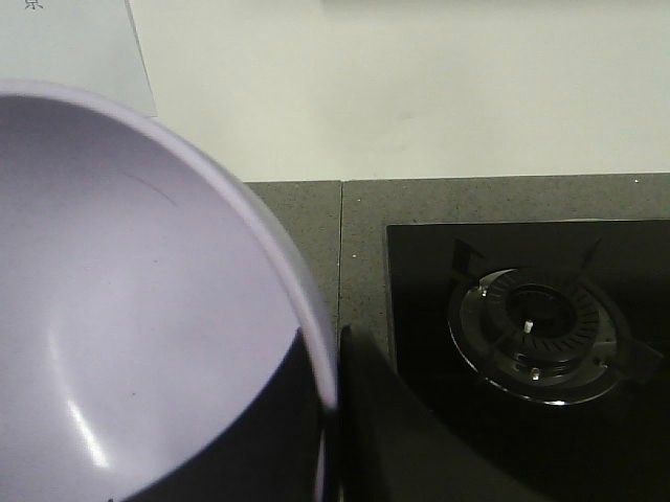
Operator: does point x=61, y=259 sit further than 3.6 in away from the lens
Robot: Yep
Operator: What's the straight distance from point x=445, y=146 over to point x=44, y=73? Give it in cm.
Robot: It's about 52 cm.
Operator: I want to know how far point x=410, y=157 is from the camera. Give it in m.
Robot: Roughly 0.72 m.
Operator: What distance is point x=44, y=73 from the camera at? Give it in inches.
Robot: 25 in, roughly.
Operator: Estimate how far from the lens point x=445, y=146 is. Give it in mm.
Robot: Estimated at 709 mm.
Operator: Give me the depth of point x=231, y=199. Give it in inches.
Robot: About 4 in from the camera.
